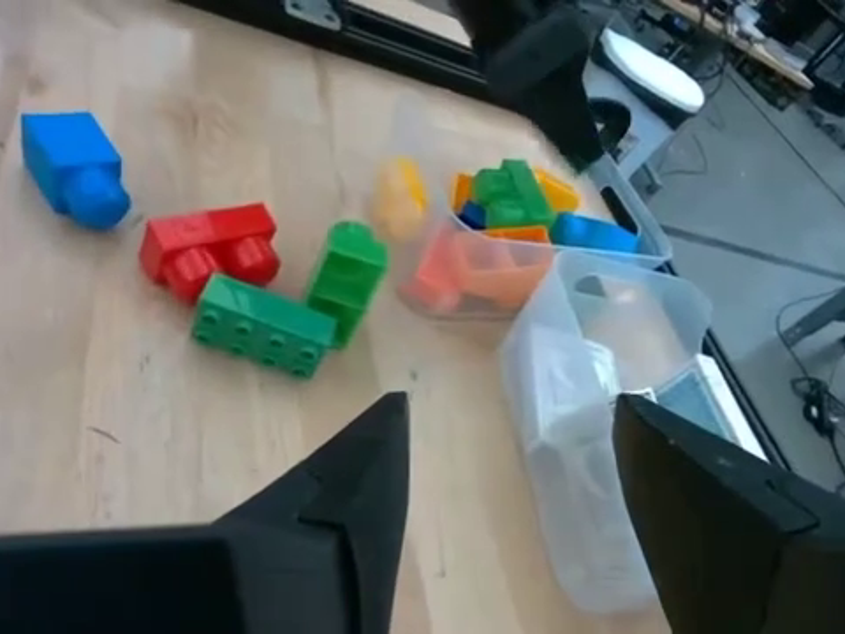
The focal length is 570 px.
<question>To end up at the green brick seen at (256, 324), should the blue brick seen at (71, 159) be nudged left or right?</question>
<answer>Right</answer>
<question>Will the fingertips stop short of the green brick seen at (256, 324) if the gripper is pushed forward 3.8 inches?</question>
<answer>Yes</answer>
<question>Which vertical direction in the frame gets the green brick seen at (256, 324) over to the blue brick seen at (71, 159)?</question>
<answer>Up</answer>
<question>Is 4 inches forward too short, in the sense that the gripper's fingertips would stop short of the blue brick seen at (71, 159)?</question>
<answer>Yes</answer>
